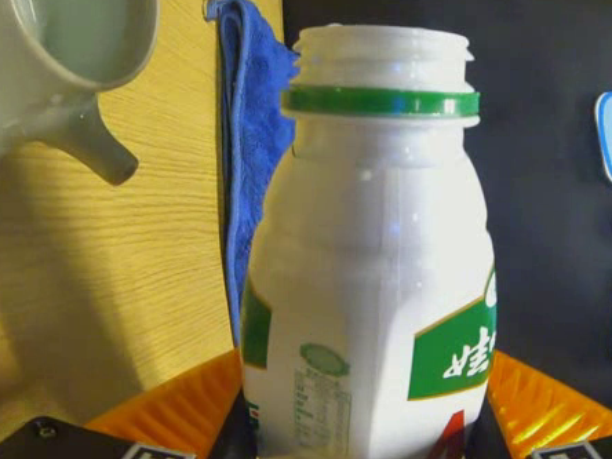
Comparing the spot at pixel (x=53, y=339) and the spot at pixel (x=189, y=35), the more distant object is the spot at pixel (x=189, y=35).
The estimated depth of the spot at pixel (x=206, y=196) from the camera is 12.5 inches.
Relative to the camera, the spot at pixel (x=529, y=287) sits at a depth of 17.4 inches.
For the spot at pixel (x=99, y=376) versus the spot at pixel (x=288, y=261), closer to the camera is the spot at pixel (x=288, y=261).
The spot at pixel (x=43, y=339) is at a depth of 6.5 inches.
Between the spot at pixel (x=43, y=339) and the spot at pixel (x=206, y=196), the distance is 7.1 inches.
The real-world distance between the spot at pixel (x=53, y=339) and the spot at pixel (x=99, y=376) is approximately 1.5 inches.
